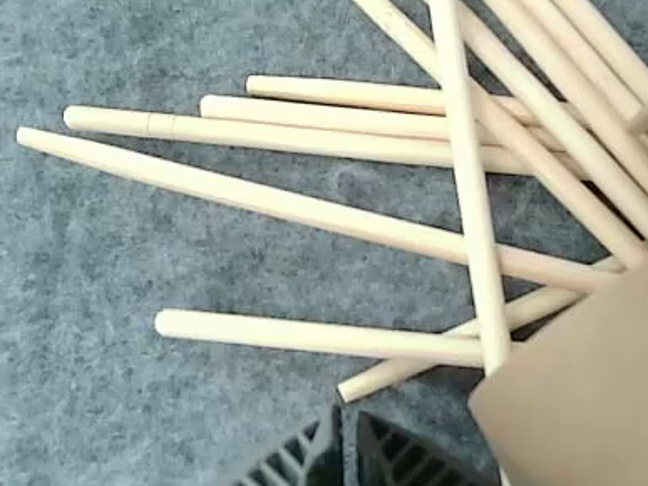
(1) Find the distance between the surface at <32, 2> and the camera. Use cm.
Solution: 20.0
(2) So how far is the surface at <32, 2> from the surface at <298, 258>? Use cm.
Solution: 9.6
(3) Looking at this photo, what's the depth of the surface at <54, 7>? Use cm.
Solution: 19.9
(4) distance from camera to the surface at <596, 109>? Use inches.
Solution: 6.0
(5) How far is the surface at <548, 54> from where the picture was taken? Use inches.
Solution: 6.3
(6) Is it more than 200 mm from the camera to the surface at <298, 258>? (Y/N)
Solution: N
